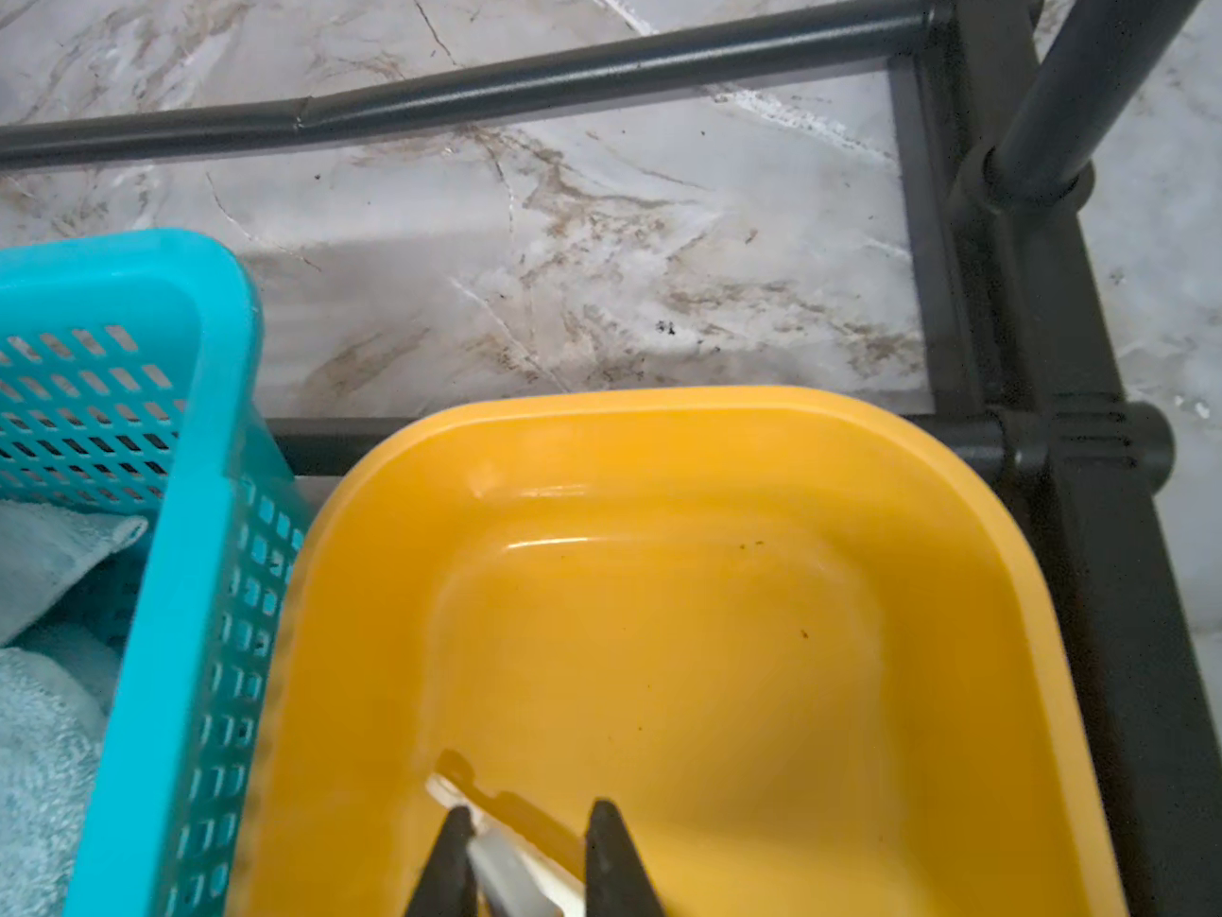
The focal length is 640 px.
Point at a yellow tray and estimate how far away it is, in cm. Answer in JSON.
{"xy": [694, 604], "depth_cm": 19.2}
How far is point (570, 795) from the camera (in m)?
0.181
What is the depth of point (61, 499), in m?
0.241
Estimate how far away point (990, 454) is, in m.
0.161
